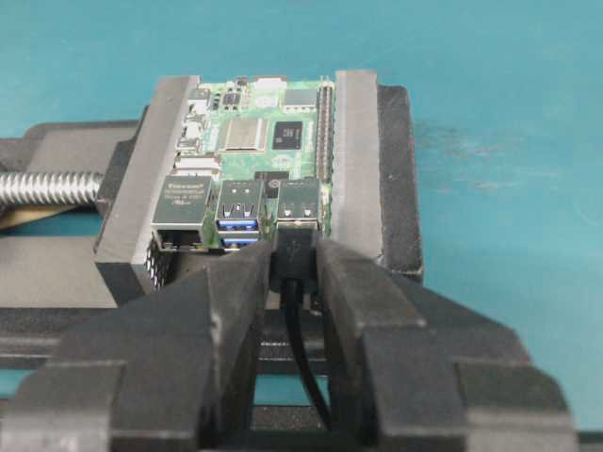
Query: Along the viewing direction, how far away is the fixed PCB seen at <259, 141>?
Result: 22.2 cm
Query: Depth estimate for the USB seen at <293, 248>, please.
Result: 16.4 cm
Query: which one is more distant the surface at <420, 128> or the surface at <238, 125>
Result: the surface at <420, 128>
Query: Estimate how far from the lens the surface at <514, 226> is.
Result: 25.8 cm
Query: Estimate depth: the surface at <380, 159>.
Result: 21.5 cm
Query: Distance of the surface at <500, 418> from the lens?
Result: 6.8 cm
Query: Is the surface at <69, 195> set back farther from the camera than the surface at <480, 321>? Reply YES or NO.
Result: YES
